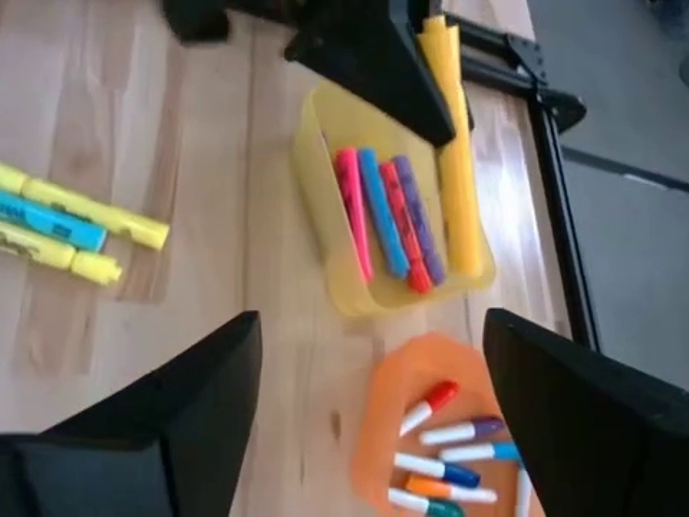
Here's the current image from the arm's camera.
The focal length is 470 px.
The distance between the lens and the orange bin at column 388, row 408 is 36.0 cm.
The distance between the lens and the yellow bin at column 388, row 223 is 41.3 cm.
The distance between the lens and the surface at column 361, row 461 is 35.9 cm.
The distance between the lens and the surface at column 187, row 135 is 37.6 cm.
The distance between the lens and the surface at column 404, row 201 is 42.8 cm.
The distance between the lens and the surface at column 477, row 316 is 45.3 cm.
